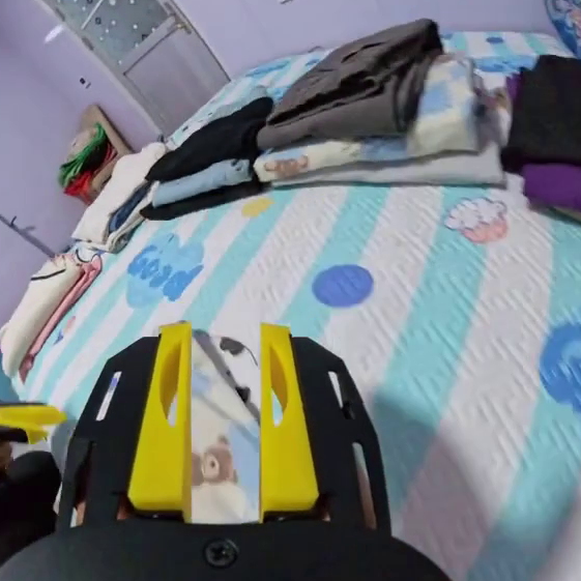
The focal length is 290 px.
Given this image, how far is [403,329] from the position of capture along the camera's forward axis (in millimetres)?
316

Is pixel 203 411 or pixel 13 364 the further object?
pixel 13 364

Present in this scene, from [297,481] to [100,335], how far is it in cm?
61.8

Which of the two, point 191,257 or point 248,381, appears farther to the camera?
point 191,257

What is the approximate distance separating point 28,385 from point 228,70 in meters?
1.77

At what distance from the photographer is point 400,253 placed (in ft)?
1.24

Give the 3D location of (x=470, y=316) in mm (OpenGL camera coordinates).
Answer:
(197, -22, -294)

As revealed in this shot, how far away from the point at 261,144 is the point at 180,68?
1570 mm

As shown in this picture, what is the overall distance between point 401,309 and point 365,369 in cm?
8.3

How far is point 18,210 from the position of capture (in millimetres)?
1807

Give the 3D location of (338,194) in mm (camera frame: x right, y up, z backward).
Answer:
(85, 166, -501)

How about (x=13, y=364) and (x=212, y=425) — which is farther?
(x=13, y=364)

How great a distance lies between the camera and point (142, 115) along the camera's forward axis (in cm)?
185.4

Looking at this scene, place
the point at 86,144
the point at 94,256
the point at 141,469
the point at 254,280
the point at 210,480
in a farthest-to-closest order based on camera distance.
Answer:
the point at 86,144 → the point at 94,256 → the point at 254,280 → the point at 210,480 → the point at 141,469

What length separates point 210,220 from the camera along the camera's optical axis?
2.048 feet

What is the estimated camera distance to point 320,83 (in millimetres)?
442

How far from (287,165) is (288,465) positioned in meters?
0.53

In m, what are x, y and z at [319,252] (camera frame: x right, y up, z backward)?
(0.043, 0.056, -0.436)

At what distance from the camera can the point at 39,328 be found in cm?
60.2

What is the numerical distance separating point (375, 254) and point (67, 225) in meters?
2.85

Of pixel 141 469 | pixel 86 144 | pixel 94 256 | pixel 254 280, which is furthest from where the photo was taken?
pixel 86 144

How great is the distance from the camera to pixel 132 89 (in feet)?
5.53

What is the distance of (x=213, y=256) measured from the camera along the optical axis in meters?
0.54
